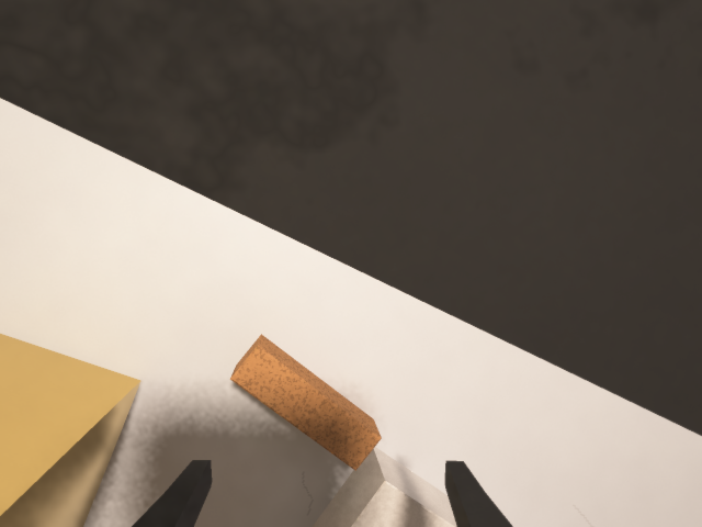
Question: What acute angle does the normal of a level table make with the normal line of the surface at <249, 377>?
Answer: 0°

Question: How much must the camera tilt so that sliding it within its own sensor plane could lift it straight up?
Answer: 82°

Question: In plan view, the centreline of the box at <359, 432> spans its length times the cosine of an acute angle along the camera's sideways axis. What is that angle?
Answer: 39°

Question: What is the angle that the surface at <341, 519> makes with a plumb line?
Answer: 0°

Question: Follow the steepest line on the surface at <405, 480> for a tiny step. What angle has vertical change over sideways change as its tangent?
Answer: 90°

